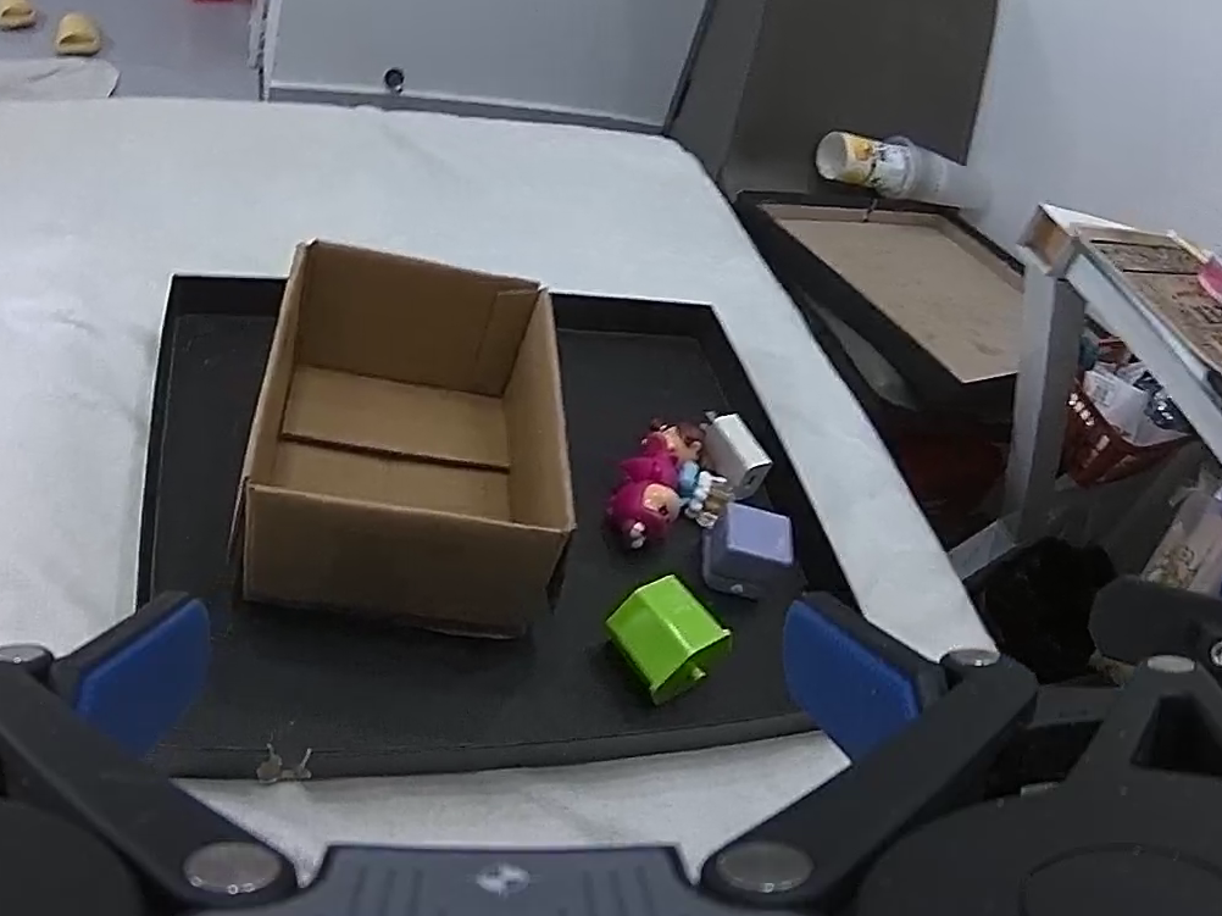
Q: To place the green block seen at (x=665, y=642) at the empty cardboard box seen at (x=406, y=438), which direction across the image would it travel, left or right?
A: Left.
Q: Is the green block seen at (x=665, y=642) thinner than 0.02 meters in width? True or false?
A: False.
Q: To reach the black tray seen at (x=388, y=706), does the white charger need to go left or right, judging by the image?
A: Left.
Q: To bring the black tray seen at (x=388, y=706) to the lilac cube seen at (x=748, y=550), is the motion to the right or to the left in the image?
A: Right.
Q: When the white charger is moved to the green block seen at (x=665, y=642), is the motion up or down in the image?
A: Down.
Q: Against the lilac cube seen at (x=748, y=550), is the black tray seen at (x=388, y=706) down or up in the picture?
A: Down.
